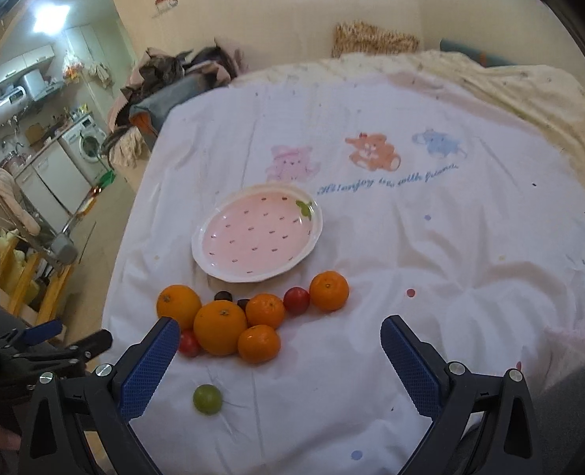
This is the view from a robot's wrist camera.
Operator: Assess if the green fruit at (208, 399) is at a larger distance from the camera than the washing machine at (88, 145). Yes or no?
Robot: No.
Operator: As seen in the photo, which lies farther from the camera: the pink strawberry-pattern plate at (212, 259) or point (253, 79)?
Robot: Point (253, 79).
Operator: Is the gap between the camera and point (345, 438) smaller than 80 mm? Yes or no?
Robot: No.
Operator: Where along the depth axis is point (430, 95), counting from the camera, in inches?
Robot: 24.1 in.
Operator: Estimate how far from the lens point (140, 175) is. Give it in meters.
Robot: 0.883 m.
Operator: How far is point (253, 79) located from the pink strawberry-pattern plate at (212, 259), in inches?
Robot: 36.2 in.
